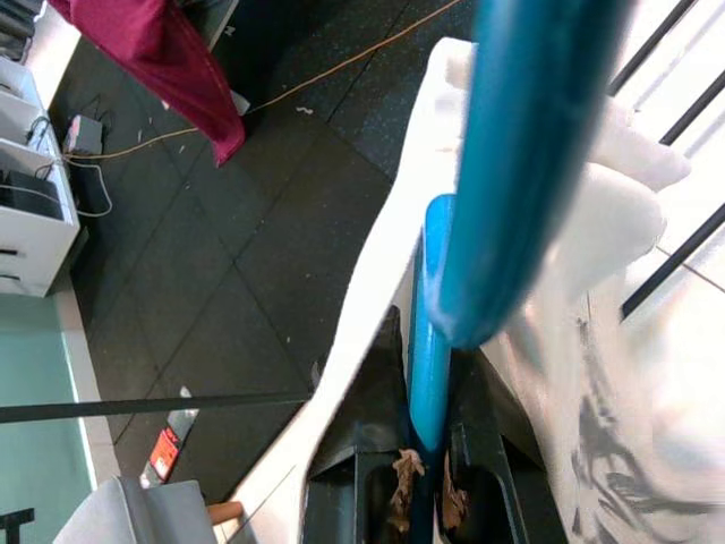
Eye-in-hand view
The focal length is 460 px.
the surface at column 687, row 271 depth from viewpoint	63.2 cm
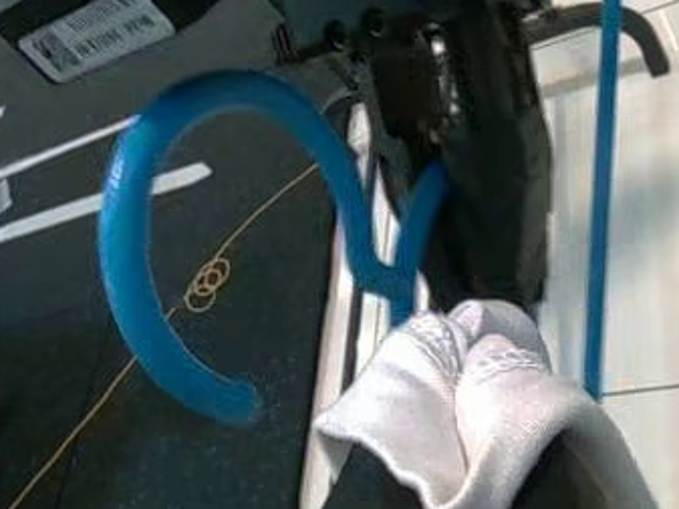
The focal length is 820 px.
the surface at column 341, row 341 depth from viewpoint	110.2 cm
